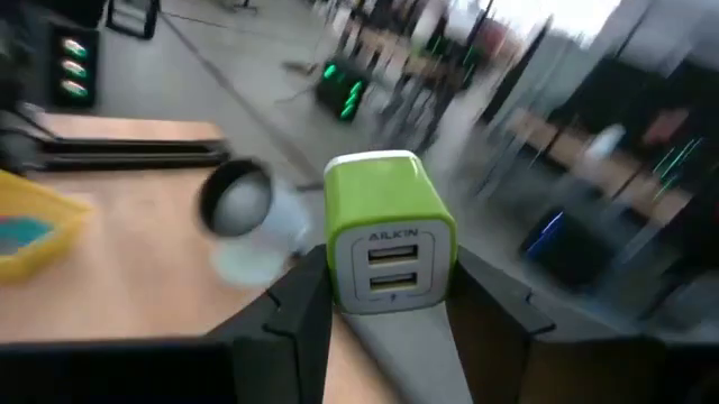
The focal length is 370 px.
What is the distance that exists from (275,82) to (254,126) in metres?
1.222

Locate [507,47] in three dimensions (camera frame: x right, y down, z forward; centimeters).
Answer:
(155.5, -158.9, 377.9)

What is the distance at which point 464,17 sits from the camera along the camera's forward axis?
3416mm

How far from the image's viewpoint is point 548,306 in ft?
0.219

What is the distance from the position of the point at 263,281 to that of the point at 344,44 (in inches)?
152.28

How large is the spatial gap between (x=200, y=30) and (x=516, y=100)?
371.8 cm

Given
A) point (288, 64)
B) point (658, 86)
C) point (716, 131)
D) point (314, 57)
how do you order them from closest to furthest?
point (716, 131)
point (658, 86)
point (288, 64)
point (314, 57)

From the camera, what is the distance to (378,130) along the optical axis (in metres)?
3.889

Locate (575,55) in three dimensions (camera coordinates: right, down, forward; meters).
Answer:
(1.999, -1.327, 3.318)

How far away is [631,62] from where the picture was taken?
2.715 m

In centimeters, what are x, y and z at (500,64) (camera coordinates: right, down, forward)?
(150.6, -143.4, 383.7)

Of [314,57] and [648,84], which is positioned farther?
[314,57]

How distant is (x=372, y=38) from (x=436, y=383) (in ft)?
10.536

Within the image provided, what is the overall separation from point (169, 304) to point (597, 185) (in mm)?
3255

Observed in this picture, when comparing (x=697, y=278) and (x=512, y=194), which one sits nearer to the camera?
(x=697, y=278)

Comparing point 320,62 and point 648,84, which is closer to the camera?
point 648,84

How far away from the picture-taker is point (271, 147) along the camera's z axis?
2.671 m

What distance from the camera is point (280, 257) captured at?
540mm

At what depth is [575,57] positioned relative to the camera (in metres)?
3.319

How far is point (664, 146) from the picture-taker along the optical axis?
2.606m

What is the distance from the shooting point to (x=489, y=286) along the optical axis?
0.076 metres

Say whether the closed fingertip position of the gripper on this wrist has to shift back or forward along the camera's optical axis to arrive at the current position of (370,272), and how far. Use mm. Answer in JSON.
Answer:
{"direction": "back", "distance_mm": 18}

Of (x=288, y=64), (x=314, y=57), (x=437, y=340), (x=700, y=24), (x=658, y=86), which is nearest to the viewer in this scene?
(x=437, y=340)

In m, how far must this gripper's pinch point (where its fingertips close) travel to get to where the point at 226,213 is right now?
0.417

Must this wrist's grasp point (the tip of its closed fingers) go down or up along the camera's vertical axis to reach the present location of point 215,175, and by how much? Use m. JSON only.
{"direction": "up", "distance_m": 0.051}

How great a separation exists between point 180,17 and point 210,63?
142.1 cm

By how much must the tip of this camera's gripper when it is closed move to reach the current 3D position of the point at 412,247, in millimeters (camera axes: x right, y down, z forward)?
(3, -7, -19)
